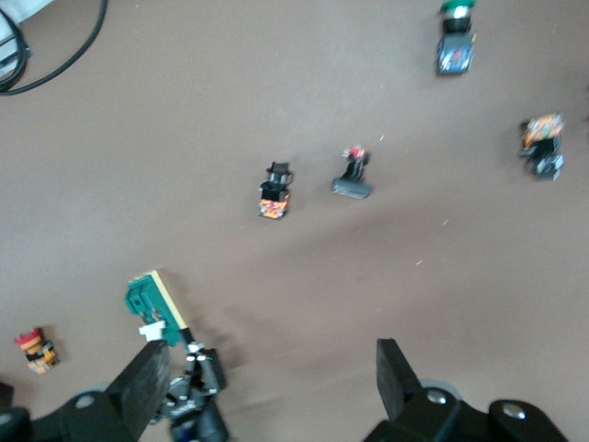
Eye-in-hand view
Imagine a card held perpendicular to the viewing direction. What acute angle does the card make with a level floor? approx. 16°
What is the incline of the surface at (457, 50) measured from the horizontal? approx. 3°
